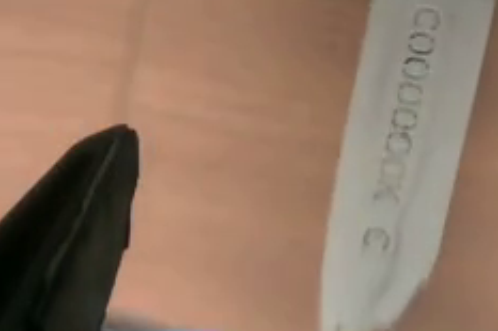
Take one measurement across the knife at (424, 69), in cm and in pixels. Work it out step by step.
Actual span ≈ 4.6 cm
Endpoints: (360, 56), (477, 80)
Span in pixels = √((477 − 360)² + (80 − 56)²) = 119 px
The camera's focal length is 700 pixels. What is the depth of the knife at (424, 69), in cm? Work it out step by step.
Distance from the camera = focal length × actual span / span in pixels = 700 × 4.6 / 119 = 27.1 cm
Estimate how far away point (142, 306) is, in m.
0.283
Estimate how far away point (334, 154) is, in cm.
27.8
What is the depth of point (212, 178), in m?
0.281
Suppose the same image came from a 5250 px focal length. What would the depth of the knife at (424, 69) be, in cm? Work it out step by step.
Distance from the camera = focal length × actual span / span in pixels = 5250 × 4.6 / 119 = 202.9 cm
